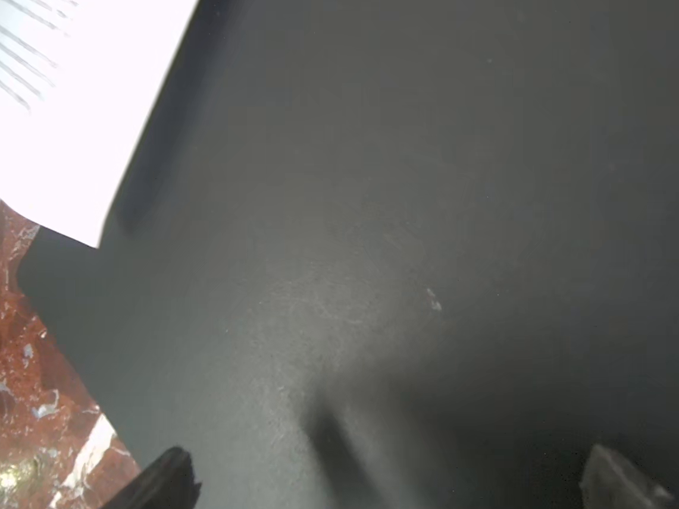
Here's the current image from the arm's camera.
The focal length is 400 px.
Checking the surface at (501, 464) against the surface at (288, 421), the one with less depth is the surface at (501, 464).
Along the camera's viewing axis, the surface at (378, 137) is 120 millimetres out.
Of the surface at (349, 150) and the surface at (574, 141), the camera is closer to the surface at (574, 141).
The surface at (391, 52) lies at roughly 121 millimetres from the camera.
